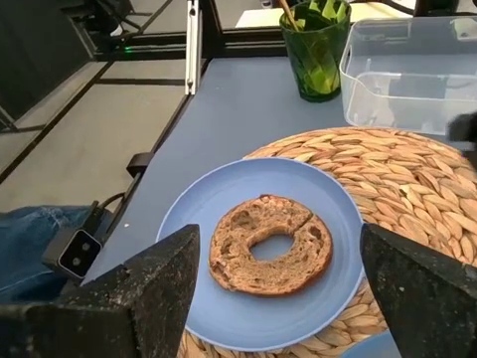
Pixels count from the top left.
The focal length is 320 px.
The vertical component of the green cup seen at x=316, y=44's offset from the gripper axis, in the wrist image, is 76 millimetres up.
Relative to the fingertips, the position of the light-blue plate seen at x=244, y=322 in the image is lower.
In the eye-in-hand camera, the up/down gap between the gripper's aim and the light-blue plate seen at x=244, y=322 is 150 millimetres down.
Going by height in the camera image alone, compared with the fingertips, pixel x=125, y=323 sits lower.
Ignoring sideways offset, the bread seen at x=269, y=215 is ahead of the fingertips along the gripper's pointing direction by 187 millimetres.
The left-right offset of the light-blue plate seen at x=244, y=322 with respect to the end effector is 13 millimetres left.
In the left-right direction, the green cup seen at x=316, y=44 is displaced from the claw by 75 millimetres right.
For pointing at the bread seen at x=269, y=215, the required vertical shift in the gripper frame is down.
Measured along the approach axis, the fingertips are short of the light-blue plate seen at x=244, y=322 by 115 millimetres.
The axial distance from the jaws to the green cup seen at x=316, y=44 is 336 millimetres.
